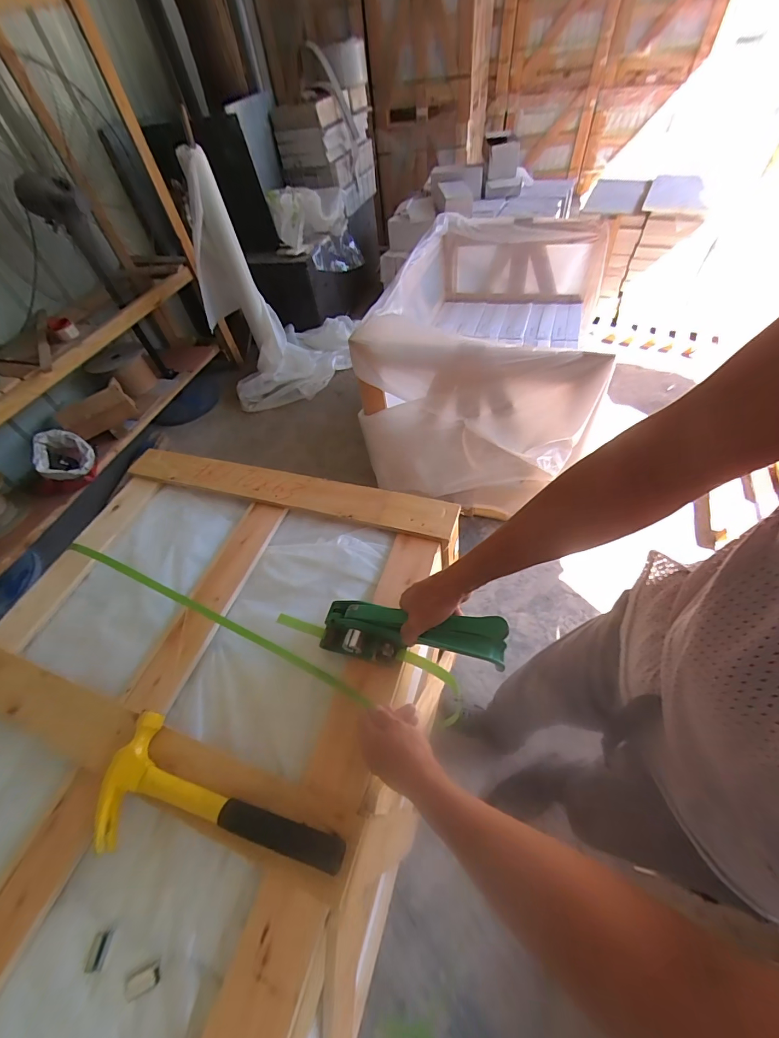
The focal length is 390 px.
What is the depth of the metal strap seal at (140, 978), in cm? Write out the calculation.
Opposite edges: (124, 990), (160, 970)
Physical span ≈ 4.4 cm
Span in the image = sqrt((160 - 124)^2 + (990 - 970)^2) = 41 px
Distance = focal length * physical span / span in the image = 390 * 4.4 / 41 = 41.9 cm
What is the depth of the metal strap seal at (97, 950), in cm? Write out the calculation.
Opposite edges: (106, 929), (90, 974)
Physical span ≈ 5.4 cm
Span in the image = sqrt((106 - 90)^2 + (974 - 929)^2) = 48 px
Distance = focal length * physical span / span in the image = 390 * 5.4 / 48 = 43.9 cm
